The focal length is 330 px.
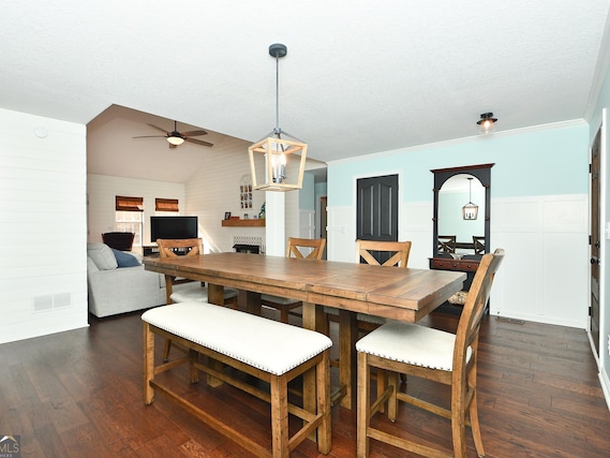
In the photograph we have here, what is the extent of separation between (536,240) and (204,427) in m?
4.06

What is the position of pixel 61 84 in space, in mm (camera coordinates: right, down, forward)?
(-1968, -1169, 2606)

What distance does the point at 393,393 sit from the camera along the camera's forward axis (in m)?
1.91

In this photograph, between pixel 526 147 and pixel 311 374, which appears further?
pixel 526 147

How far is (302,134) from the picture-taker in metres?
4.24

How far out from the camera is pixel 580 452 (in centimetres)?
168

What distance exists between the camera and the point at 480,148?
172 inches

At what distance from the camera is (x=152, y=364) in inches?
80.6

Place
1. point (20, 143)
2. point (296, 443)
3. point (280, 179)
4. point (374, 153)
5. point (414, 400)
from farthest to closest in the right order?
1. point (374, 153)
2. point (20, 143)
3. point (280, 179)
4. point (414, 400)
5. point (296, 443)

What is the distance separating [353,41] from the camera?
83.6 inches

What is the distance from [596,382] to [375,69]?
9.06 feet

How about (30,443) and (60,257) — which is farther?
(60,257)

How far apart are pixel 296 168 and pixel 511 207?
12.4 feet

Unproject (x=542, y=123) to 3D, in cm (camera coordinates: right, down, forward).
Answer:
(270, -119, 385)

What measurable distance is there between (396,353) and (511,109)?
308cm

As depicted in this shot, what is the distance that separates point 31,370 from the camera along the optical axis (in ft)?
8.20

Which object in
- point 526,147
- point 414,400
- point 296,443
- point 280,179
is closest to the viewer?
point 296,443

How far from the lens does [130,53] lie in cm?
219

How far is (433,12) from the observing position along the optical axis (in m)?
1.86

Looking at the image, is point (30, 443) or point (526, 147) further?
point (526, 147)

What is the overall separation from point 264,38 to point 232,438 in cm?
224

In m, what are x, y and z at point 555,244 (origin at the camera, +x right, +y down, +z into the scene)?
(2.87, 0.17, 3.88)

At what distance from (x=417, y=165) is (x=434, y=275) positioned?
3245 millimetres
